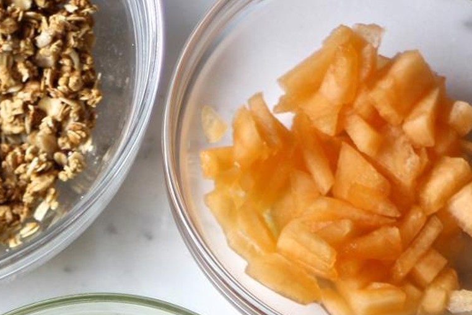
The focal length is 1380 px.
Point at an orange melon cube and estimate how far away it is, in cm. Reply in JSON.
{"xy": [313, 154], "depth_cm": 44.9}
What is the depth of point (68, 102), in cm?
44.3
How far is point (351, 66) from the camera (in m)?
0.44
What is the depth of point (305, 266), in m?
0.44
